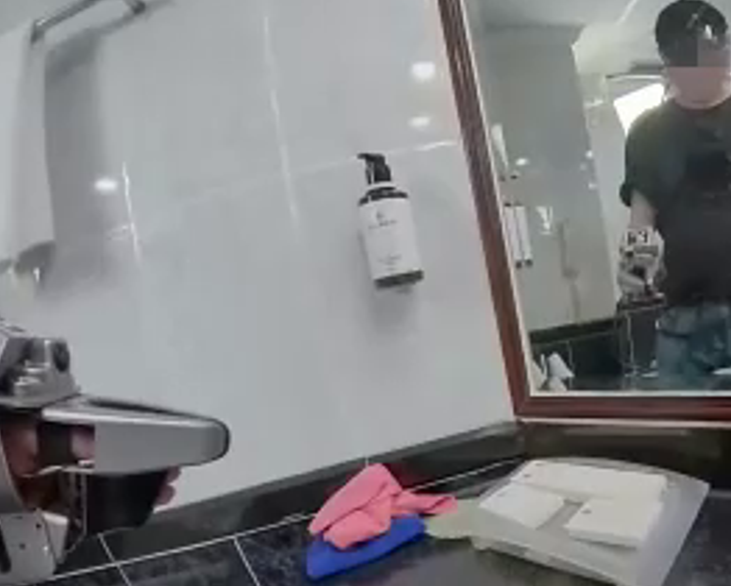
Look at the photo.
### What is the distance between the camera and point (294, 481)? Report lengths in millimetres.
roughly 597 millimetres

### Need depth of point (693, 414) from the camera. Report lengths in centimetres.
roughly 35.8 centimetres

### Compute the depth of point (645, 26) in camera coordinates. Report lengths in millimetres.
roughly 389 millimetres

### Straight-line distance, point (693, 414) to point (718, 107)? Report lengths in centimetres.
roughly 34.3 centimetres

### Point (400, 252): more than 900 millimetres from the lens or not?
no

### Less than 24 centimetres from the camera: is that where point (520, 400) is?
no

